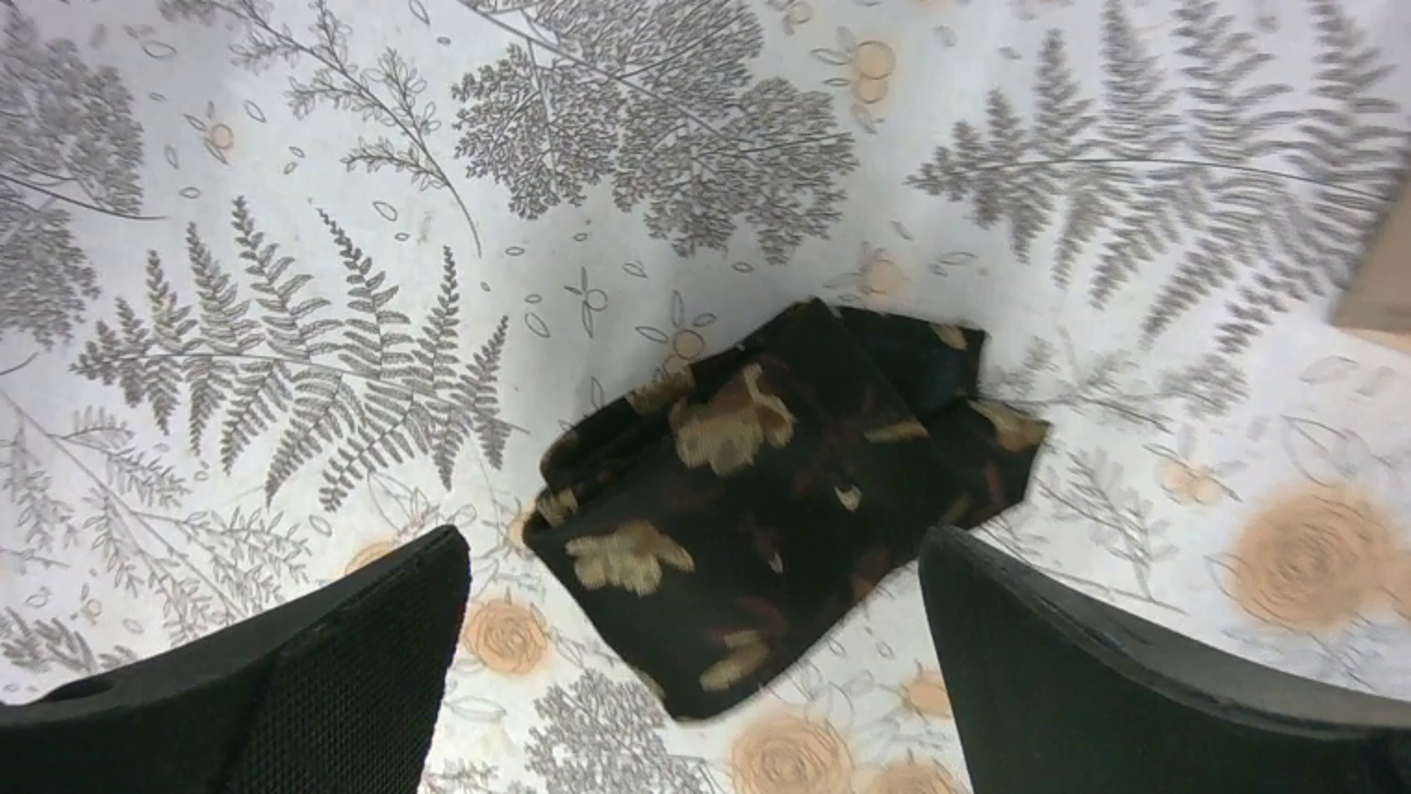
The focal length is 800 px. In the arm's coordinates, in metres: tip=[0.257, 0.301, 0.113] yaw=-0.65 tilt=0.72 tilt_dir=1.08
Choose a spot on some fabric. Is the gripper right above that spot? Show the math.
Fabric: pixel (749, 486)
Spot straight below the gripper: (726, 493)
Offset right in the picture ~ 0.005 m
Offset up in the picture ~ 0.001 m
Picture right, in the arm's axes = (cos(yaw), sin(yaw)) = (cos(-0.65), sin(-0.65)) = (0.796, -0.605)
Picture up, in the arm's axes = (-sin(yaw), cos(yaw)) = (0.605, 0.796)
Move = offset right * picture right + offset up * picture up = 0.005 * (0.796, -0.605) + 0.001 * (0.605, 0.796) = (0.005, -0.002) m
Target = tip + move = (0.257, 0.301) + (0.005, -0.002) = (0.262, 0.299) m
Length of the move = sqrt(0.005**2 + (-0.002)**2) = 0.005 m
Lined up (within 0.02 m)? 0.005 < 0.02, so yes
